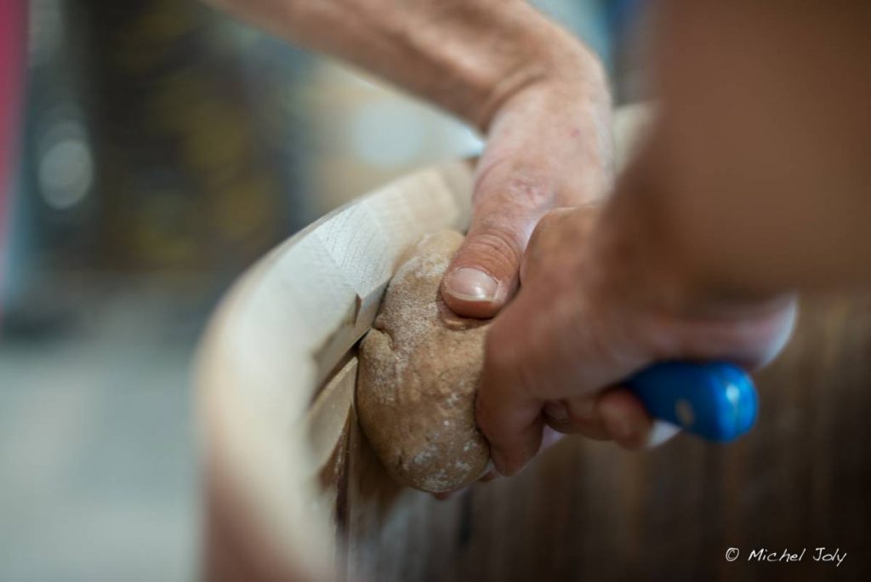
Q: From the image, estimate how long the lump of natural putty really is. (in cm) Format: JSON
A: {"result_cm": 11.0}
